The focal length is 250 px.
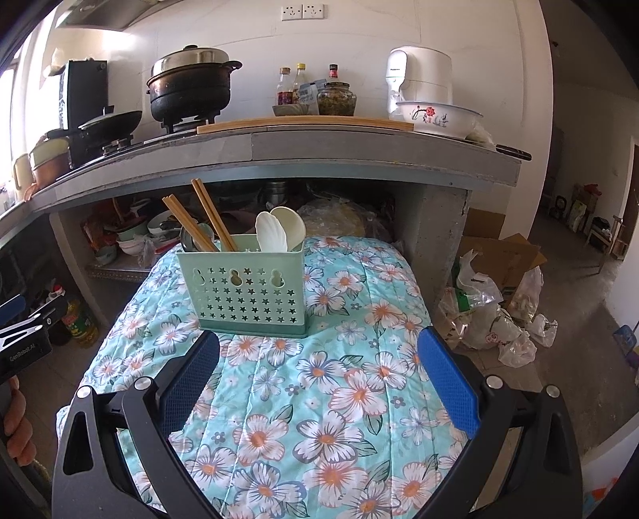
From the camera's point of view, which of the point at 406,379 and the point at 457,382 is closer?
the point at 457,382

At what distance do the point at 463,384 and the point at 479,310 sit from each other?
95.2cm

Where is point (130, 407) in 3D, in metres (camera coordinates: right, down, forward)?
(-0.057, 0.044, 0.049)

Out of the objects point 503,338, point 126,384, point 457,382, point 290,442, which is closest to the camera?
point 457,382

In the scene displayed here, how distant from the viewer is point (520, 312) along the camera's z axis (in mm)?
979

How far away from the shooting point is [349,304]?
42.0 cm

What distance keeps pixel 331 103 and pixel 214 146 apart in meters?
0.44

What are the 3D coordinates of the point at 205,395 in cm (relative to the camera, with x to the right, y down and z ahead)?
(-15.1, 18.0, 27.5)

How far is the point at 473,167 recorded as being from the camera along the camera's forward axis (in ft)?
1.40

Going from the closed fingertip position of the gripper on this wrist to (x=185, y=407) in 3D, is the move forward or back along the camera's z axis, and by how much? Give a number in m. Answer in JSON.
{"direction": "back", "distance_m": 0.060}

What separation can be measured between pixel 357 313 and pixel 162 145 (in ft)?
1.77

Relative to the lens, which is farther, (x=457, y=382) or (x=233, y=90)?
(x=233, y=90)

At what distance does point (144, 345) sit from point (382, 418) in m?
0.39

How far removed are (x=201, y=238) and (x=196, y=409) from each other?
23.2 cm

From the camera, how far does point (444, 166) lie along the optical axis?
434 millimetres

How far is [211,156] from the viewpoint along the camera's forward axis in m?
0.44

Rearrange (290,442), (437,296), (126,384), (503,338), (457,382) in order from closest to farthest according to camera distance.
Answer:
(457,382) < (290,442) < (126,384) < (437,296) < (503,338)

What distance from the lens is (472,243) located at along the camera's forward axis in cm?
76.5

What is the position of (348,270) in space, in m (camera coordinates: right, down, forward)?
(0.064, 0.014, 0.498)

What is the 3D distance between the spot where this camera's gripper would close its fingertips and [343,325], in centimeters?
25.3

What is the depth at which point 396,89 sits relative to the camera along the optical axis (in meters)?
0.58

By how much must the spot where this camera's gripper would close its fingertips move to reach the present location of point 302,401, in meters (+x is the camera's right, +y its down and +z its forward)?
(-0.019, 0.138, 0.146)

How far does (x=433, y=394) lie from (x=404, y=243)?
0.49 m

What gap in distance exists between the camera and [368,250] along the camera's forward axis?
57.0 centimetres

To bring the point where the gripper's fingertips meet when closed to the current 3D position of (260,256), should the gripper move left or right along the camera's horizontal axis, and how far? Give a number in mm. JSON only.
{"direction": "left", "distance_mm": 72}

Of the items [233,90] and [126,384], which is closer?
[126,384]

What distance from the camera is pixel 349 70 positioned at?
0.75 metres
